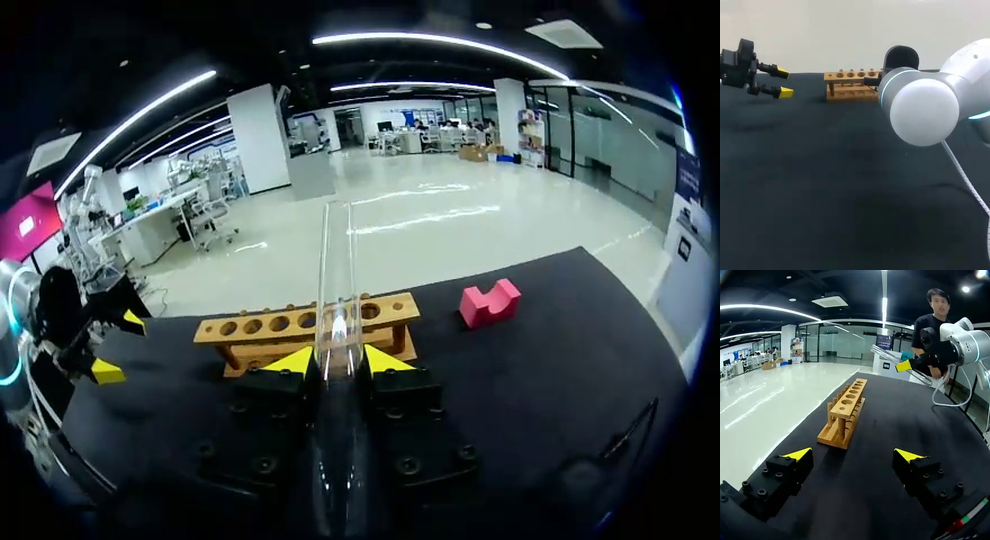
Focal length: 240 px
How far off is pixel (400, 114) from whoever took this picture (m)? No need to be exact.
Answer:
Pixel (400, 114) sits about 5.56 meters away.
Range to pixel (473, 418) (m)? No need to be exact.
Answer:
Estimated at 0.17 meters.
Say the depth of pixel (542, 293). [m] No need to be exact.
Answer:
Estimated at 0.29 meters.
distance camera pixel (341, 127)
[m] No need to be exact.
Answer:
The camera is 5.69 meters from pixel (341, 127).
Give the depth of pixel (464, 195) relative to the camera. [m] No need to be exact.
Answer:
3.01 meters, roughly.
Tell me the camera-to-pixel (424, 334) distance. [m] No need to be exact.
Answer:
Depth: 0.28 meters.
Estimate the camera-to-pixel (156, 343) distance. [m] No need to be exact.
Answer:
It's about 0.31 meters away.
